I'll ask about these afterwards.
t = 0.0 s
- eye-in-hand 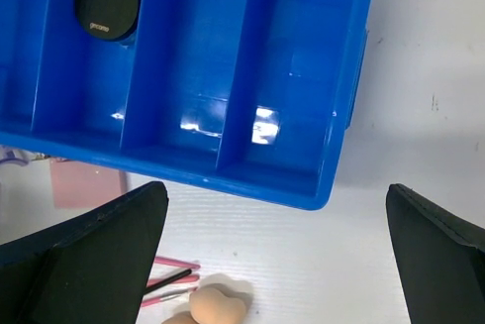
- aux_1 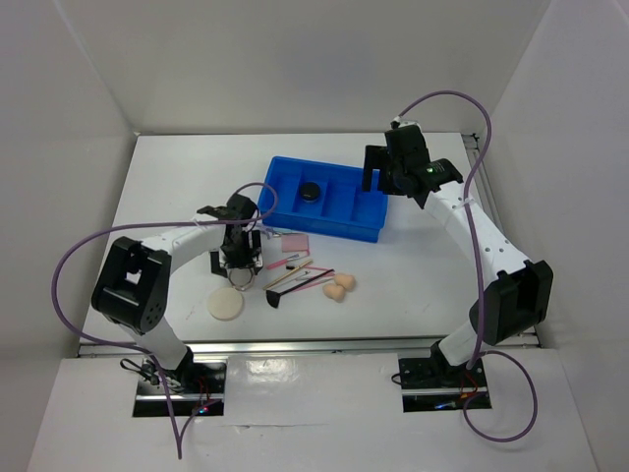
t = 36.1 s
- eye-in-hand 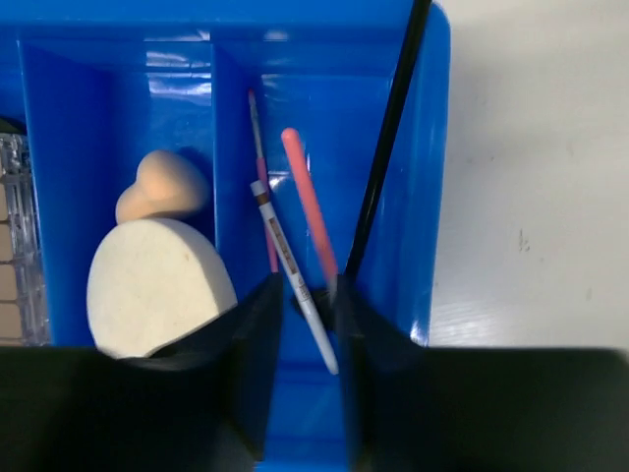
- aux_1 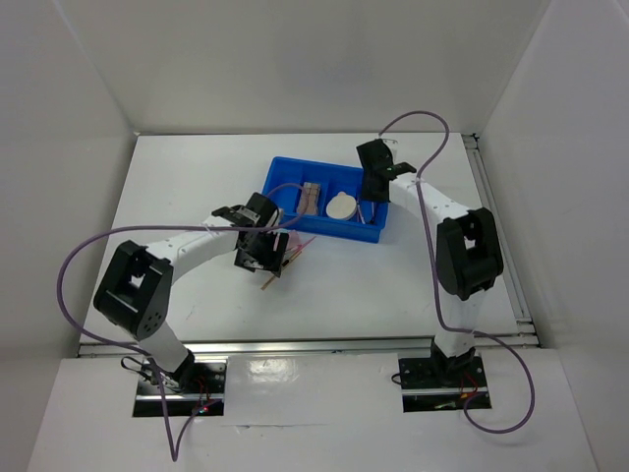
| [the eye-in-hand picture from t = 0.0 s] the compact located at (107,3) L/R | left |
